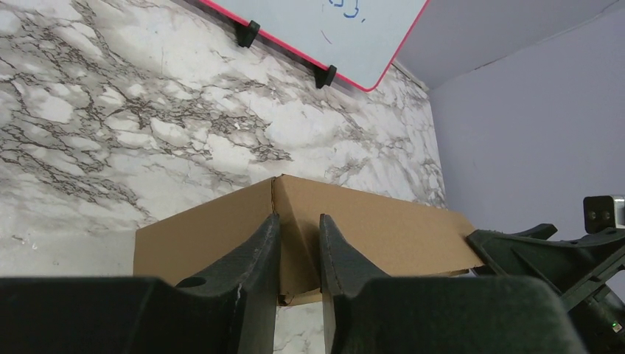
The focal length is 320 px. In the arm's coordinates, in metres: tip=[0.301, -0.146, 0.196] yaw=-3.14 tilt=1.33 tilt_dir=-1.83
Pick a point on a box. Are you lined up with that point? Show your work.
Box: pixel (407, 234)
Spot straight below the gripper: (299, 221)
Gap right in the image: about 0.097 m
Gap up in the image: about 0.006 m (as if seen from straight overhead; perspective puts the point's pixel below the landing spot)
Image right, in the arm's axes = (cos(yaw), sin(yaw)) = (cos(-3.14), sin(-3.14)) = (-1.000, -0.002)
Image up, in the arm's axes = (-sin(yaw), cos(yaw)) = (0.002, -1.000)
Move = gap right * image right + gap up * image up = 0.097 * (-1.000, -0.002) + 0.006 * (0.002, -1.000) = (-0.097, -0.006) m
Target = tip + move = (0.301, -0.146) + (-0.097, -0.006) = (0.204, -0.152) m
Length of the move = sqrt((-0.097)^2 + (-0.006)^2) = 0.097 m
Lined up (within 0.02 m)? 0.097 >= 0.02, so no
